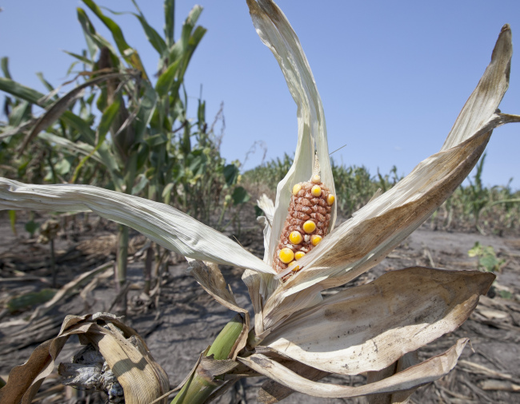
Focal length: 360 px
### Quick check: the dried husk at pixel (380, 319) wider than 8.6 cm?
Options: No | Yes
No

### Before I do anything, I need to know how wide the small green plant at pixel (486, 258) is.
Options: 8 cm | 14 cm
14 cm

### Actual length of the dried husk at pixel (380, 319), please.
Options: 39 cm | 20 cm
20 cm

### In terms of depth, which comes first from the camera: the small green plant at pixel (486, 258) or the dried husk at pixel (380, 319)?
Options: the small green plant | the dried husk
the dried husk

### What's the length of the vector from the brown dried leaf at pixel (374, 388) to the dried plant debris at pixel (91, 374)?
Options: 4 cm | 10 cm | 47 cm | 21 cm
21 cm

